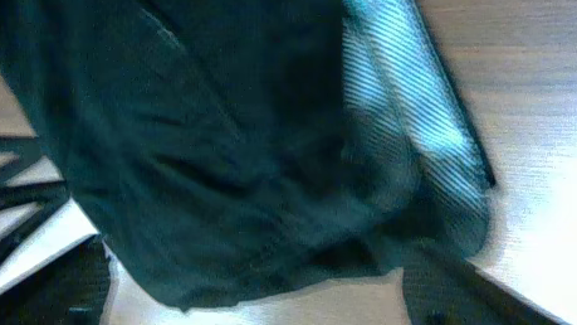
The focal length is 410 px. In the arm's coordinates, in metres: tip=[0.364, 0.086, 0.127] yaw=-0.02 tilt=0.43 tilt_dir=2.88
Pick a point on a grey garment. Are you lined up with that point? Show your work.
Grey garment: pixel (406, 112)
Going straight down, the gripper lands at: (360, 105)
Error right in the image ≈ 0.022 m
Error up in the image ≈ 0.000 m
Image right, in the arm's axes = (cos(yaw), sin(yaw)) = (cos(-0.02), sin(-0.02)) = (1.000, -0.020)
Image up, in the arm's axes = (-sin(yaw), cos(yaw)) = (0.020, 1.000)
Move = error right · image right + error up · image up = 0.022 · (1.000, -0.020) + 0.000 · (0.020, 1.000) = (0.022, 0.000) m
Target = tip + move = (0.364, 0.086) + (0.022, 0.000) = (0.386, 0.086) m
Length of the move = √(0.022² + 0.000²) = 0.022 m
Lined up (within 0.02 m)? 0.022 ≥ 0.02, so no
